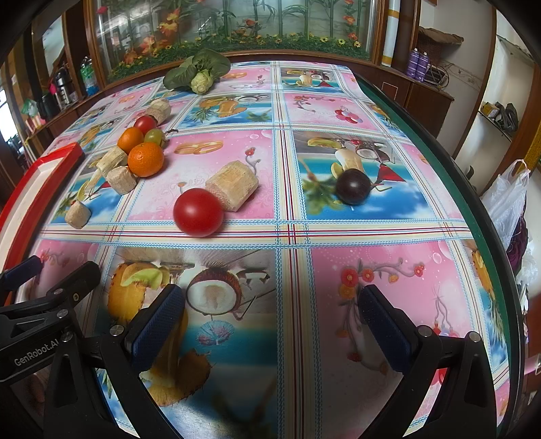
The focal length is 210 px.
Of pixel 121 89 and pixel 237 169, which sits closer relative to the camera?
pixel 237 169

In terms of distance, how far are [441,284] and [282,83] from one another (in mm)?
411

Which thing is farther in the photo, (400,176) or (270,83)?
(270,83)

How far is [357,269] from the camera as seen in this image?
0.119m

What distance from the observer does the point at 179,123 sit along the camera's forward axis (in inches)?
9.45

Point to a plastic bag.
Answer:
(509,199)

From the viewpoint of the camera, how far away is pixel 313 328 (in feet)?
0.320

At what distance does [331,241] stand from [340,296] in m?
0.037

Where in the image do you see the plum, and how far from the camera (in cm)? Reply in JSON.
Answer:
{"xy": [353, 185], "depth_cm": 13.7}

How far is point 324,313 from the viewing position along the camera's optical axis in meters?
0.103

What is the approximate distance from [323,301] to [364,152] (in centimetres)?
16.1

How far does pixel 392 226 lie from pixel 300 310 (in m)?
0.093

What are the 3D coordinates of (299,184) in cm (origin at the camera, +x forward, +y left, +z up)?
(16.4, -2.3, 2.8)

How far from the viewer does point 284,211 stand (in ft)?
0.481

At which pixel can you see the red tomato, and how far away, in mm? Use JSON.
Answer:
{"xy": [199, 212], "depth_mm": 115}

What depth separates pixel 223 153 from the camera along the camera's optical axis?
19.1 centimetres

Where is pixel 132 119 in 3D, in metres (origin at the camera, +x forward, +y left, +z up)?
(0.281, 0.245, 0.181)

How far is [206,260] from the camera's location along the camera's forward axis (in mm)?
123

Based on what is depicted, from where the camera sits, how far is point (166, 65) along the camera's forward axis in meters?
0.848

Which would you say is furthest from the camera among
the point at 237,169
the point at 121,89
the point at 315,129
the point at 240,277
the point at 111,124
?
the point at 121,89
